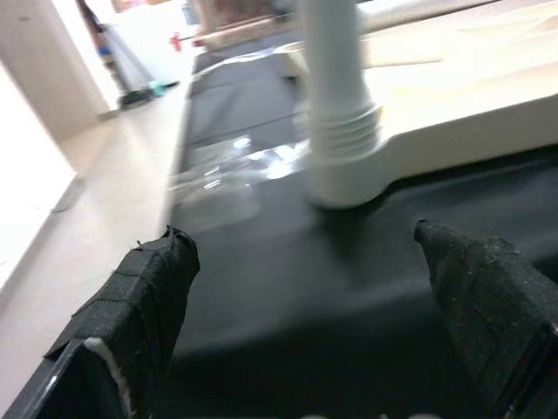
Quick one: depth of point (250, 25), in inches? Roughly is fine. 41 inches
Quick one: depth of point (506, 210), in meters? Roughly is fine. 0.18 meters
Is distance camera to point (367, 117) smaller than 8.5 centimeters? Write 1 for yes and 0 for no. 0
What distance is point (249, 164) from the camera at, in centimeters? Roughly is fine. 29 centimeters
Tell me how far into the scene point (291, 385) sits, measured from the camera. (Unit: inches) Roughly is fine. 6 inches
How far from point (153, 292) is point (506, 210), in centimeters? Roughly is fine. 18 centimeters
